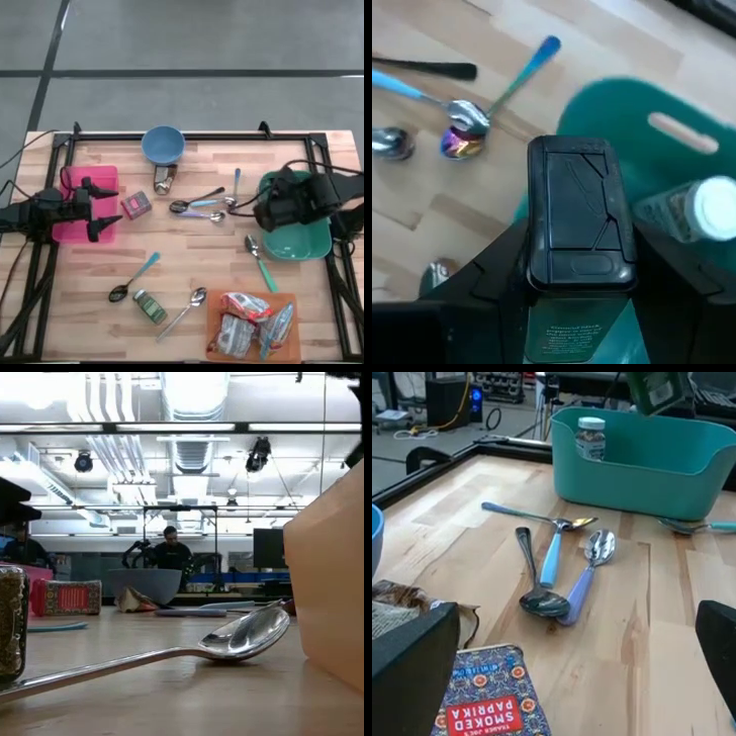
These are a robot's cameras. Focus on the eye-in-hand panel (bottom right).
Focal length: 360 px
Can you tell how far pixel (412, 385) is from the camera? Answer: 483.7 cm
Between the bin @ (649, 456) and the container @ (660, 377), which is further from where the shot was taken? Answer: the bin
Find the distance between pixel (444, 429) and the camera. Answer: 473.9 cm
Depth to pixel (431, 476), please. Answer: 60.1 cm
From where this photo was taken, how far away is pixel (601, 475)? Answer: 48.9 cm
